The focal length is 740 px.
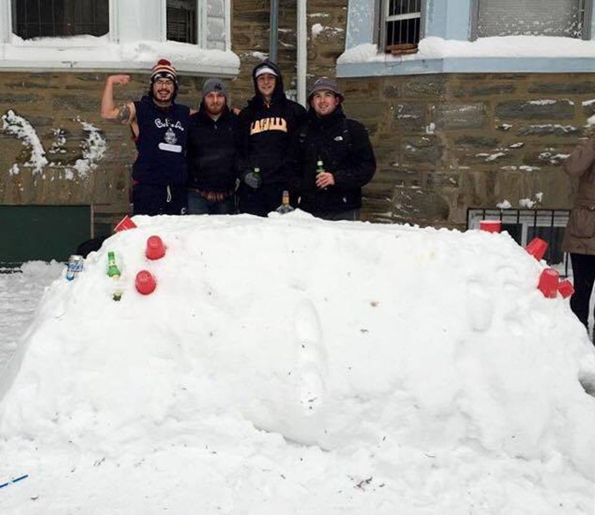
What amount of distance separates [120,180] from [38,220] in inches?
39.3

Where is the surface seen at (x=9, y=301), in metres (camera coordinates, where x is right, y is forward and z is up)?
(-2.55, 6.53, -0.39)

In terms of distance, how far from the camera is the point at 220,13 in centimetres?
803

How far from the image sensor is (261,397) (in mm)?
3541

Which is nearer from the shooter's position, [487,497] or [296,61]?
[487,497]

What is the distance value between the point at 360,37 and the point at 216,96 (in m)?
2.72

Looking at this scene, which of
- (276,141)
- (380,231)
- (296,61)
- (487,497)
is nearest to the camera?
(487,497)

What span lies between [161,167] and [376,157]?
2673mm

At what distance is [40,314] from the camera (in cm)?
393

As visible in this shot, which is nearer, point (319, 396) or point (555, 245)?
point (319, 396)

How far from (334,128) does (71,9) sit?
3.59m

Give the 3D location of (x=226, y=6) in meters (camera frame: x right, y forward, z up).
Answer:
(-0.78, 8.09, 2.76)

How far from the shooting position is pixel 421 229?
4285 millimetres

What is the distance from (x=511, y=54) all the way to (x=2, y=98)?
4994 millimetres

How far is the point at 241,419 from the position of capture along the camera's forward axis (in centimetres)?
351

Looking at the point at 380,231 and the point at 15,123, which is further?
the point at 15,123

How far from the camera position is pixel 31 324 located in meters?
3.98

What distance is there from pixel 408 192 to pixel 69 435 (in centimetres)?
476

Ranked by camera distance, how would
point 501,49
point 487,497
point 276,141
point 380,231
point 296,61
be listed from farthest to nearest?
1. point 296,61
2. point 501,49
3. point 276,141
4. point 380,231
5. point 487,497

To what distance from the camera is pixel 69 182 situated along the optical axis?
7.44 meters

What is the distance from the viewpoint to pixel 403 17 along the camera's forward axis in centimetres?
757

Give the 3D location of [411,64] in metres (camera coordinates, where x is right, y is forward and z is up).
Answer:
(1.13, 7.27, 1.90)

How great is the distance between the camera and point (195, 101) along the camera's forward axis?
301 inches
